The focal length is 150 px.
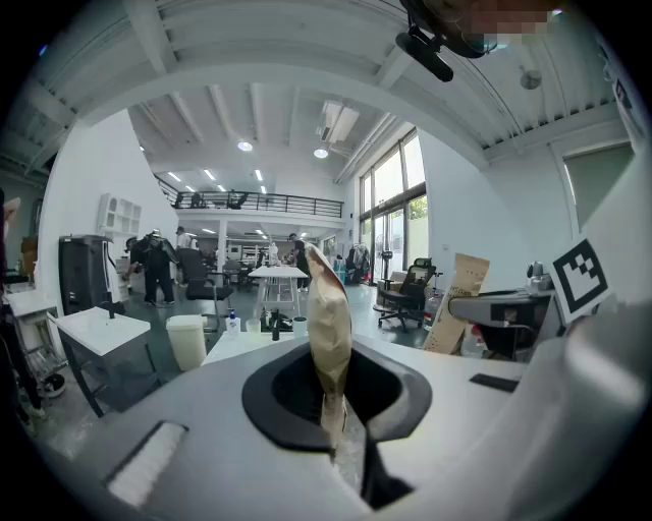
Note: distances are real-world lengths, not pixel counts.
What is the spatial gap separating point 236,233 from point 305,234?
11.224 feet

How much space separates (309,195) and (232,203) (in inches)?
131.57

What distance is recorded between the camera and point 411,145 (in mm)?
3195

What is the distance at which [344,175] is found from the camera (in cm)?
589.8

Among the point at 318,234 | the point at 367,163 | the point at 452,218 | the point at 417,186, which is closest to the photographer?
the point at 452,218

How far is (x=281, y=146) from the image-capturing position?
18.637ft

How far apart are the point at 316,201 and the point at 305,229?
1.46 meters

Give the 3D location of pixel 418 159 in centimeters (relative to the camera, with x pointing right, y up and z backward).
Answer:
(221.6, 243.6, -303.9)

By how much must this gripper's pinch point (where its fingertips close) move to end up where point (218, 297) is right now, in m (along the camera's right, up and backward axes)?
(-1.228, -0.384, -1.382)

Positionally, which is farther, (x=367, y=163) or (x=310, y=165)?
(x=310, y=165)

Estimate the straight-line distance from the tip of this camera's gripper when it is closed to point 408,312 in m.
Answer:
2.45

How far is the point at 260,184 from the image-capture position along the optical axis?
704.7cm

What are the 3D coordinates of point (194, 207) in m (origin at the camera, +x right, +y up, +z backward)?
(-5.800, 2.264, -5.279)

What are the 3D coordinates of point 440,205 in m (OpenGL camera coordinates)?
(2.034, 0.969, -2.313)

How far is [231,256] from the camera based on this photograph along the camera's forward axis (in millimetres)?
3901

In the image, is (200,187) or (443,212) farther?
(200,187)

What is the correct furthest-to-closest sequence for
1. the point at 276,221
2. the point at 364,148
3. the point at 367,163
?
the point at 276,221 > the point at 367,163 > the point at 364,148

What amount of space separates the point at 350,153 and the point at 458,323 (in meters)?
6.44

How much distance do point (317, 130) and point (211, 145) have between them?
4.60 metres

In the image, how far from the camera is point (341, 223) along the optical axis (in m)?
6.63

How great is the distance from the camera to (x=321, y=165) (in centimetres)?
643.7

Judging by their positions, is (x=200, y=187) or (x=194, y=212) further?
(x=200, y=187)

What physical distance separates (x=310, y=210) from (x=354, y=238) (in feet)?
7.40

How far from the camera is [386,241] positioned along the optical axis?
4317 mm

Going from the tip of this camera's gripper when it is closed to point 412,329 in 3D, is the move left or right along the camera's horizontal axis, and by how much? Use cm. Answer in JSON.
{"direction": "right", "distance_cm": 115.2}

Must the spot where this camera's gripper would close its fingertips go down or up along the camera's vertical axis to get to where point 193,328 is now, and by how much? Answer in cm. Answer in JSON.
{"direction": "down", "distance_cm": 44.6}

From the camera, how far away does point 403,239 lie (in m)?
3.61
